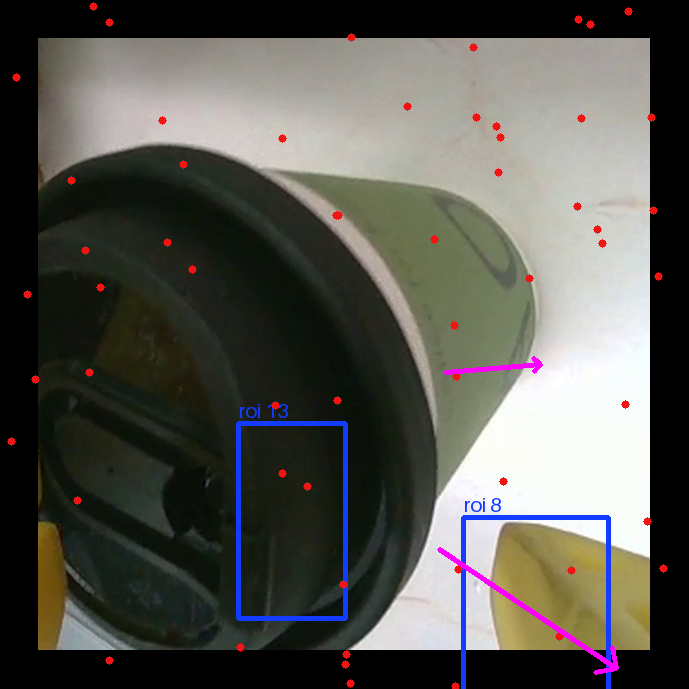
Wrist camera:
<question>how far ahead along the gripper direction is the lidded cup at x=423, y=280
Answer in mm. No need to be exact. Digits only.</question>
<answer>42</answer>
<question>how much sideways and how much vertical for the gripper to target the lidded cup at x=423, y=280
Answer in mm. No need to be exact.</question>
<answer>24 to the right; 20 up</answer>
